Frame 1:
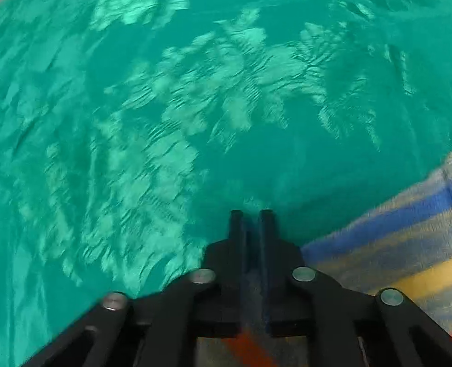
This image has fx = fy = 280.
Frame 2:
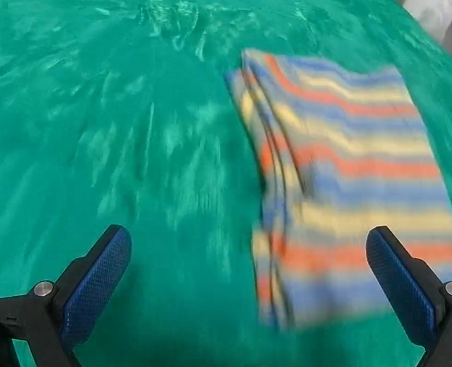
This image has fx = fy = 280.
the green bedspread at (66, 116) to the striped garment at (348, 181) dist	223 millimeters
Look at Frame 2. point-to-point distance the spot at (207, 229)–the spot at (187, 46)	194 millimeters
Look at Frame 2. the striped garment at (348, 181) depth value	200 millimeters
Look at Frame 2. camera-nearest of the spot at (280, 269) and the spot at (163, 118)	The spot at (280, 269)
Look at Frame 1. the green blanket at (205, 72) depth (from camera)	140 millimeters
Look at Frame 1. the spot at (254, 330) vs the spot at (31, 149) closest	The spot at (254, 330)
